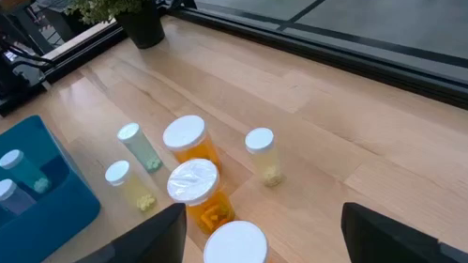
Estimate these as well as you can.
Prompt: remaining gripper advance to the orange bottle? Use a full sentence.
Response: Along the gripper's pointing direction, the orange bottle lies ahead of the fingertips by 80 millimetres.

Prompt: How far sideways must you move the gripper to be aligned with the orange bottle? Use a full sentence.
Response: Taken left-right from the claw, the orange bottle is located 13 millimetres left.

Prompt: Relative to the claw's center line in the wrist camera, how far up or down is the orange bottle? Use a full sentence.
Response: In the gripper frame, the vertical correction needed to align with the orange bottle is 83 millimetres down.

